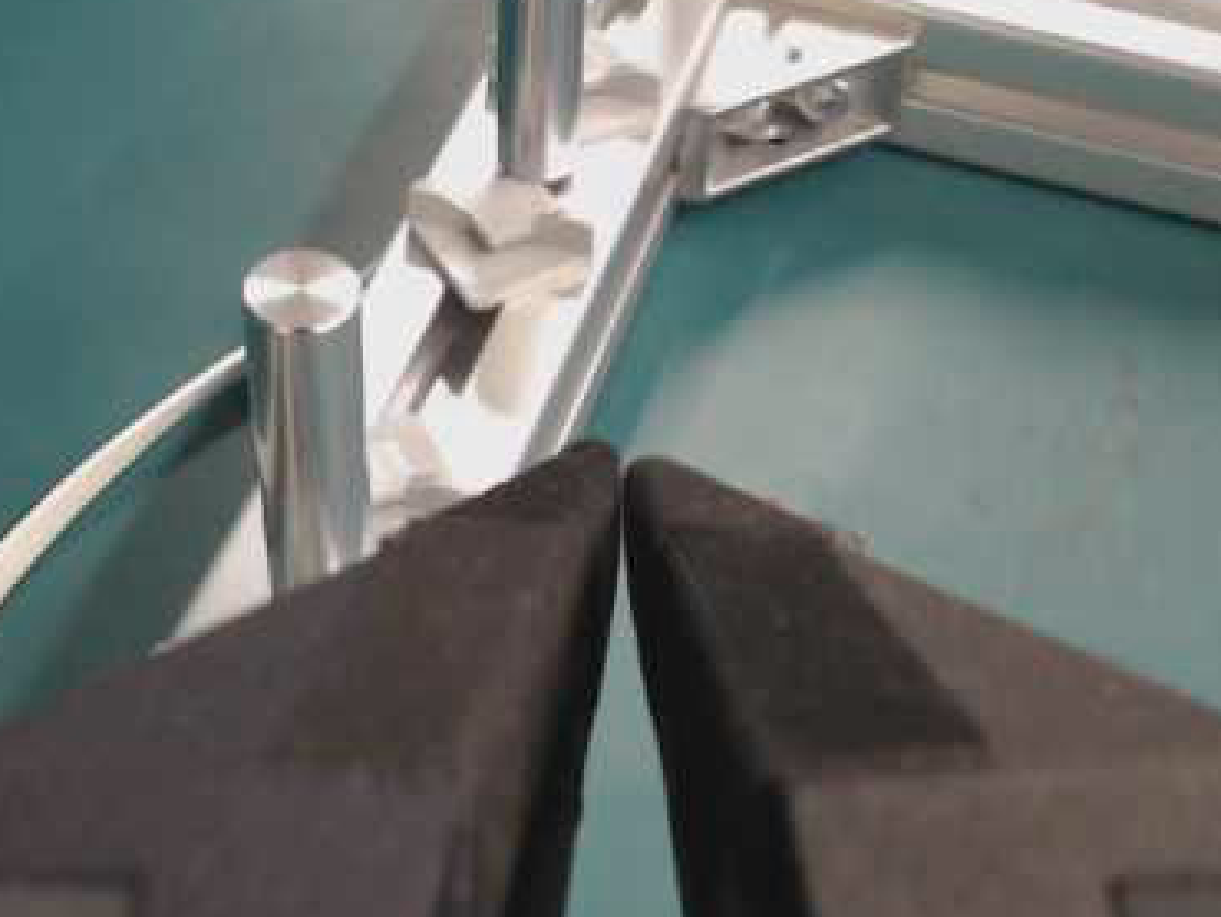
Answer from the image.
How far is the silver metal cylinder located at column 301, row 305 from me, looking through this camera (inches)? 7.9
